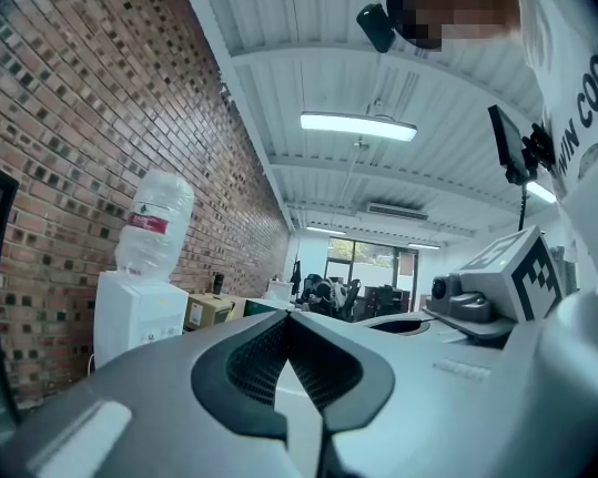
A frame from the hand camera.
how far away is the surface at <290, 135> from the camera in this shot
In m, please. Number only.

2.21

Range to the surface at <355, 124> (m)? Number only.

1.38

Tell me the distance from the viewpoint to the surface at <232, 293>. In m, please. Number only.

1.99

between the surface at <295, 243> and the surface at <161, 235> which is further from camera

surface at <295, 243>

